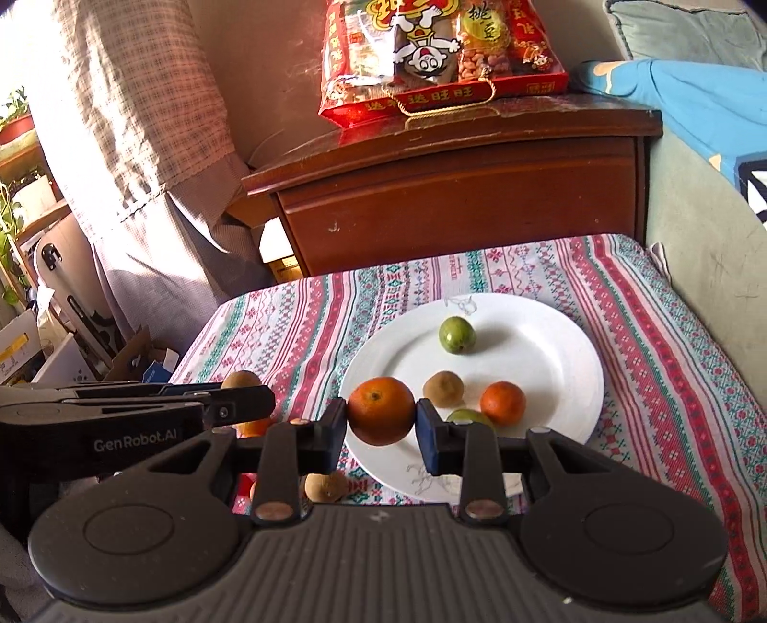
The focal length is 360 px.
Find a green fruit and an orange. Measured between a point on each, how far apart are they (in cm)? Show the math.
Green fruit: pixel (456, 334), depth ≈ 28.0 cm
Orange: pixel (382, 407), depth ≈ 13.5 cm
Offset across the image ≈ 6.5 cm
Depth offset = 28.0 - 13.5 = 14.5 cm
Distance = √(offset across the image² + depth offset²) = √(6.5² + 14.5²) = 15.9 cm
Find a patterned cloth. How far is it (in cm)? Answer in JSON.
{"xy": [672, 414], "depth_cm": 17.7}
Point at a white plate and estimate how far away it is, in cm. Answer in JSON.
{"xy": [528, 344], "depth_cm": 27.9}
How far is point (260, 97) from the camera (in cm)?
69.8
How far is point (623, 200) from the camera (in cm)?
32.1
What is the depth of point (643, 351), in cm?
23.1
